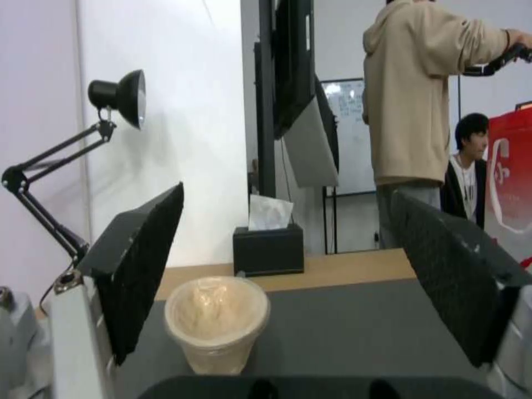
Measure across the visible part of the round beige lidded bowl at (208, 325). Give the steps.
Physical size ≈ 13.5 cm
Endpoints: (165, 325), (265, 325)
Size in the image = 265 - 165 = 100 px
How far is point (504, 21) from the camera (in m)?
2.947
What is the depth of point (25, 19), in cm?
76.1
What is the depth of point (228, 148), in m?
0.907
